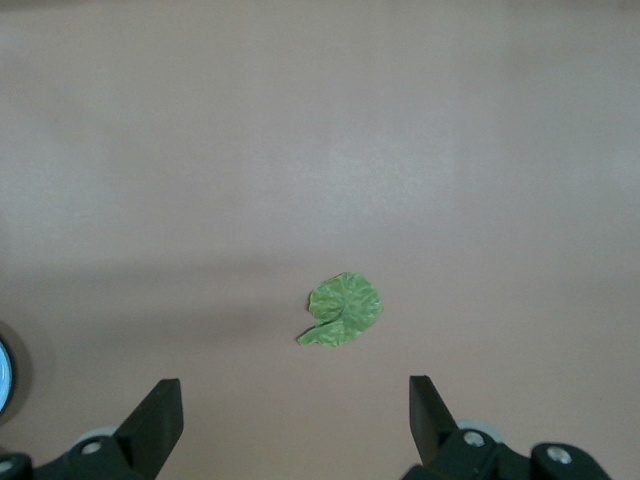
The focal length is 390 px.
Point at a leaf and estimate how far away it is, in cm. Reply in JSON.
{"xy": [345, 305], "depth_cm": 61.9}
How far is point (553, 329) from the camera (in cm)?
64.3
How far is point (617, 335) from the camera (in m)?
0.649
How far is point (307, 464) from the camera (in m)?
0.637
